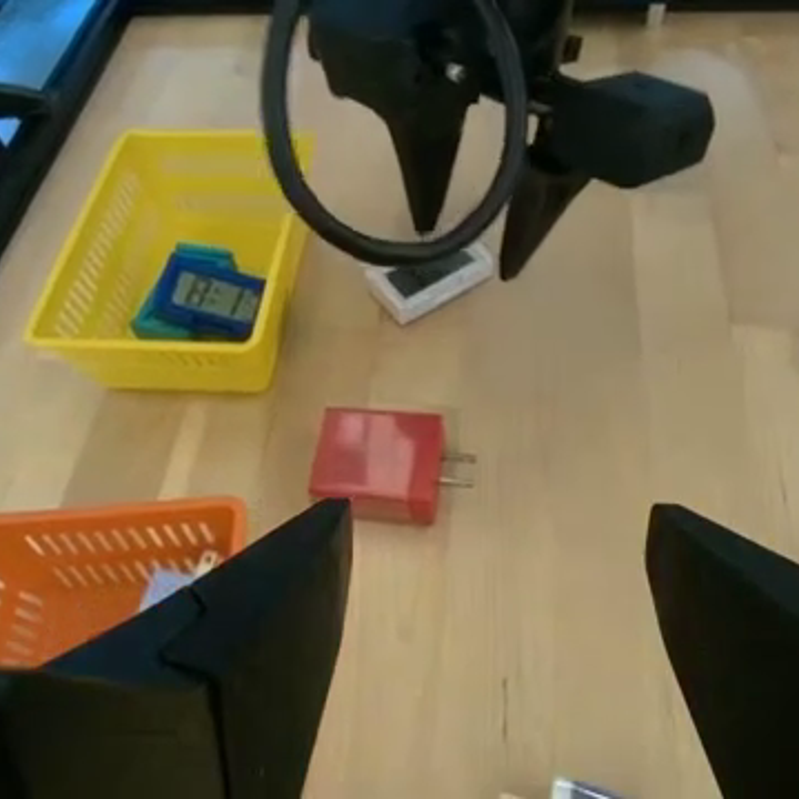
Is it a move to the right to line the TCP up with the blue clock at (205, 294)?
nope
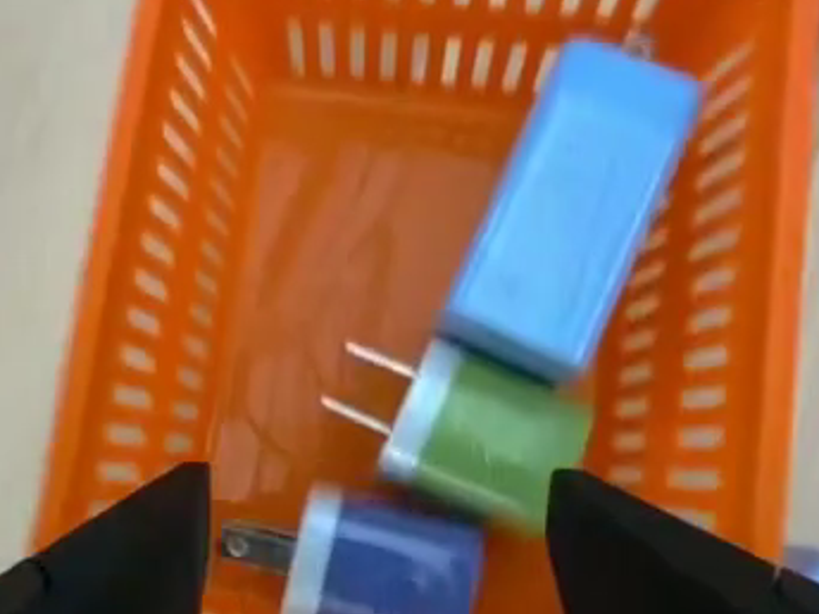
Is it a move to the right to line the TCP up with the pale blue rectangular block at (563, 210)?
yep
